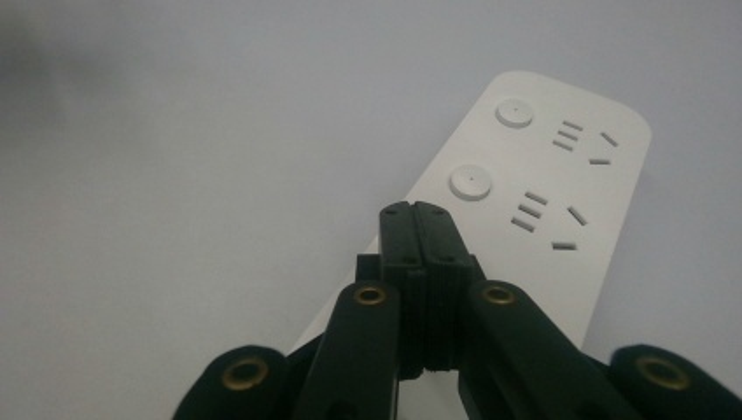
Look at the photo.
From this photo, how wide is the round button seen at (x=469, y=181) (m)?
~0.014m
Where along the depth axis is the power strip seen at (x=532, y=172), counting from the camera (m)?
~0.140m
